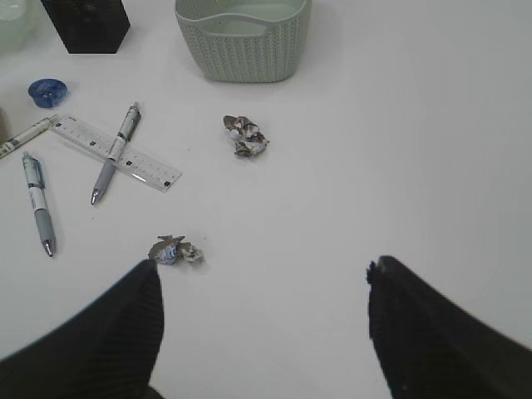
Input: Which way is the grey pen at (131, 120) from the gripper, left or right? Answer in a sentence.
Output: Aligning the TCP with the grey pen at (131, 120) requires a shift to the left.
Input: How far does the TCP still need to travel forward to reach the level of the ruler? Report lengths in centimeters. Answer in a sentence.
Output: Projected onto the approach axis, the distance from the fingertips to the ruler comes to 30.2 centimetres.
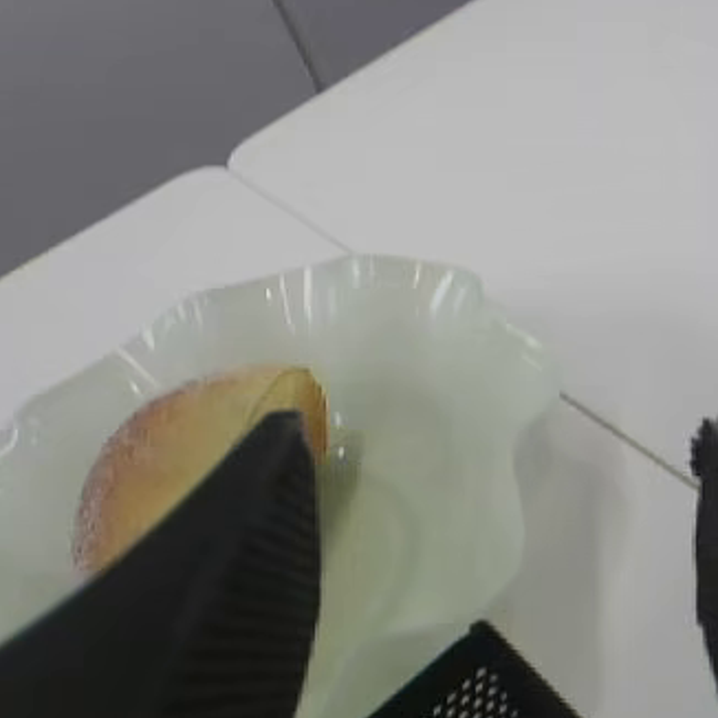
Input: Which way is the bread from the gripper, left or right? Answer in a sentence.
Output: Aligning the TCP with the bread requires a shift to the left.
Input: How far does the TCP still need to travel forward to reach the level of the bread? Report lengths in centimeters. Answer in a sentence.
Output: Projected onto the approach axis, the distance from the fingertips to the bread comes to 19.6 centimetres.
